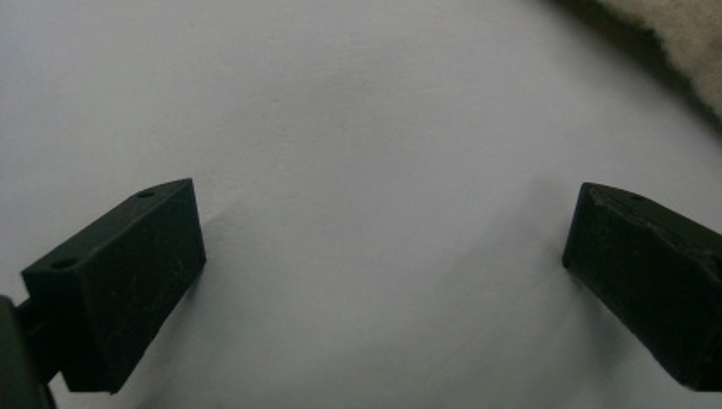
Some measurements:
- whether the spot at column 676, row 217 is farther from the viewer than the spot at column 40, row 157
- No
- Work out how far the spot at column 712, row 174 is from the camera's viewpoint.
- I'd estimate 11.1 centimeters.
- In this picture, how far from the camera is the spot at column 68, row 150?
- 10.9 centimeters from the camera.
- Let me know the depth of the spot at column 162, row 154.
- Approximately 10.9 centimeters.
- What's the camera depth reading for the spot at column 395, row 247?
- 9.9 centimeters.
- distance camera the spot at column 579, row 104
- It's 12.0 centimeters away.
